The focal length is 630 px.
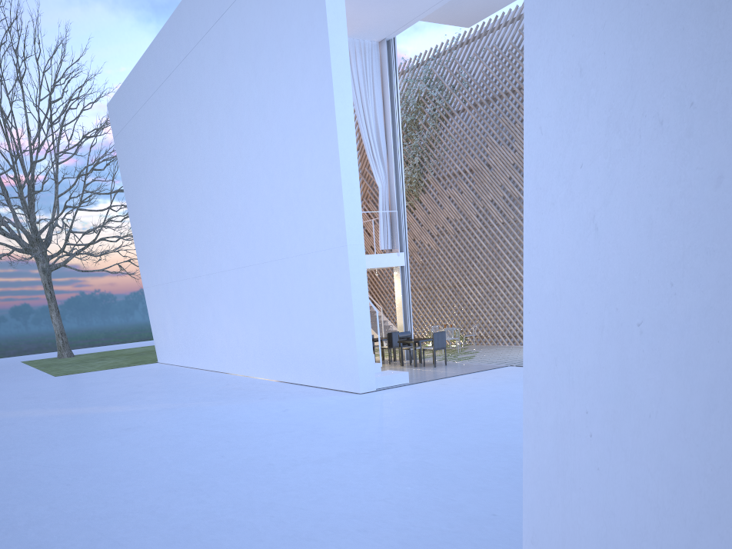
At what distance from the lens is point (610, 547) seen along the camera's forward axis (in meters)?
1.61

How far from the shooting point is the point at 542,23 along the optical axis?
1.87 metres

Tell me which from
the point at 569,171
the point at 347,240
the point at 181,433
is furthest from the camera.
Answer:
the point at 347,240

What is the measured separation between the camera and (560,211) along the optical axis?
180 centimetres

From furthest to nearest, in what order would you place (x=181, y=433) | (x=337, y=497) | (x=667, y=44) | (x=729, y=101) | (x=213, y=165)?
(x=213, y=165), (x=181, y=433), (x=337, y=497), (x=667, y=44), (x=729, y=101)

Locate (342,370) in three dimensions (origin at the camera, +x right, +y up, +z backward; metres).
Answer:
(-0.24, -0.94, -6.77)

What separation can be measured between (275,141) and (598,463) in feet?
20.9

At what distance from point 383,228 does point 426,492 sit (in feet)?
20.8

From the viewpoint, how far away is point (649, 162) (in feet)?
5.24

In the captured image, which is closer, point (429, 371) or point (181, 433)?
point (181, 433)

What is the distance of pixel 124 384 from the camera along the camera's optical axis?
9456 millimetres

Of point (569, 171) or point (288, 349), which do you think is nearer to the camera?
point (569, 171)

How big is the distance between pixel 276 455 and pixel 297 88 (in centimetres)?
402

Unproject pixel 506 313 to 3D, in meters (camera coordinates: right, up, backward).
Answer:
(2.10, -0.55, -10.02)

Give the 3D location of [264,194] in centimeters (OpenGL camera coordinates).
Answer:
(-113, 82, -796)

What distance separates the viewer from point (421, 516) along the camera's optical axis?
271 centimetres

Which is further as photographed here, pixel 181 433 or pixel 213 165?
pixel 213 165

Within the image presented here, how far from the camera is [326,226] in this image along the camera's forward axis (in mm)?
6835

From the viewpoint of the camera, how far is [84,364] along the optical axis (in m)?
14.2

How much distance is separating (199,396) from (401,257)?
3.34m

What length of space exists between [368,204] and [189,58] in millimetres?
3992

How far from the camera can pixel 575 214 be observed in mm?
1762

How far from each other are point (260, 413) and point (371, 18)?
4.76 metres
